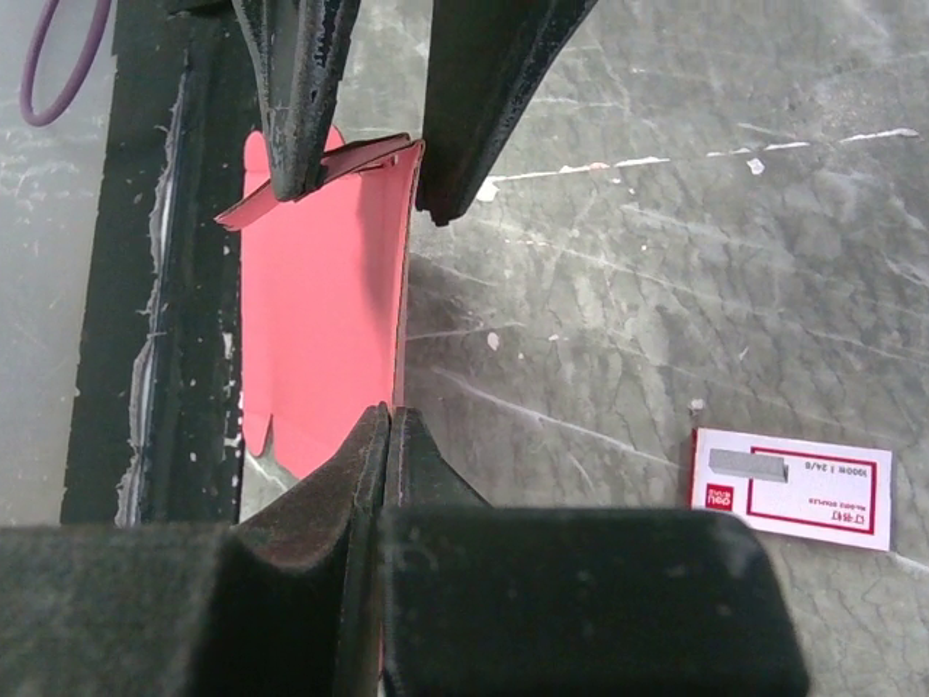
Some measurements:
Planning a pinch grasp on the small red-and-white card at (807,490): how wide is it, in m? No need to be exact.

I'd put it at 0.04 metres.

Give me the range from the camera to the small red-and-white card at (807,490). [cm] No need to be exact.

I'd say 24 centimetres.

